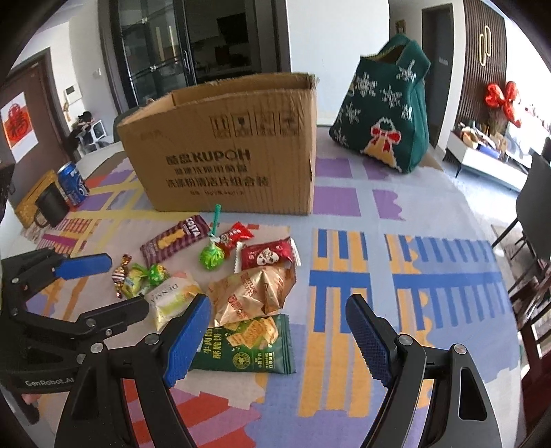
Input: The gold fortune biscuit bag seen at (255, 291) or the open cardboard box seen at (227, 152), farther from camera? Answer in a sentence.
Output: In terms of distance to the camera, between the gold fortune biscuit bag seen at (255, 291) and the open cardboard box seen at (227, 152) the larger belongs to the open cardboard box.
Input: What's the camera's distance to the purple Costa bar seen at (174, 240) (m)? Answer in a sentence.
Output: From the viewpoint of this photo, the purple Costa bar seen at (174, 240) is 0.234 m away.
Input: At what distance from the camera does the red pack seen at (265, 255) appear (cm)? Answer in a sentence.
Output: The red pack seen at (265, 255) appears at a camera distance of 20.0 cm.
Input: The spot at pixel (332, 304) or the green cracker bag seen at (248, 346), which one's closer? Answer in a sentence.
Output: Of the green cracker bag seen at (248, 346) and the spot at pixel (332, 304), the one in front from the camera's view is the green cracker bag seen at (248, 346).
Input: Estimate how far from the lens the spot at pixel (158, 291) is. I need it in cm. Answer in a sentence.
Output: Relative to the camera, the spot at pixel (158, 291) sits at a depth of 16.8 cm.
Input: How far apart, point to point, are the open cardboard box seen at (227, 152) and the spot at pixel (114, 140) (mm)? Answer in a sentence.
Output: A straight line from the open cardboard box seen at (227, 152) to the spot at pixel (114, 140) would be 1004 mm long.
